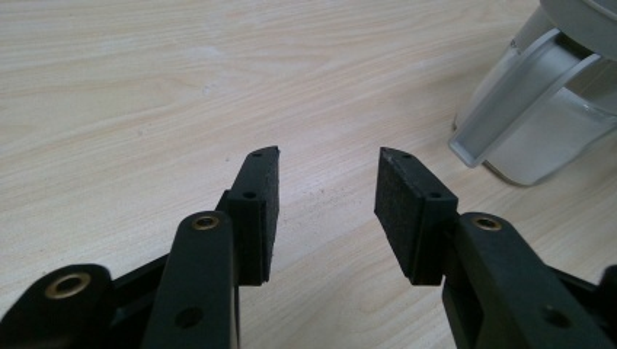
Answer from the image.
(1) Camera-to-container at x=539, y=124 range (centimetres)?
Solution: 17.2
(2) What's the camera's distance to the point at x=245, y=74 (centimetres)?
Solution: 22.6
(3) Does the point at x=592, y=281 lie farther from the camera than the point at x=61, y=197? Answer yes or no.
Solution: yes
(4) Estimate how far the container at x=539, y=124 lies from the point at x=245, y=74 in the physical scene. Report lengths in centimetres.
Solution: 18.5
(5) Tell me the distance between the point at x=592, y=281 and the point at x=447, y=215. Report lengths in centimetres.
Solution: 16.7
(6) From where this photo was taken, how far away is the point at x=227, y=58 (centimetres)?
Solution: 23.3
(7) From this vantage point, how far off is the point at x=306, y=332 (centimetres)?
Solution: 13.7
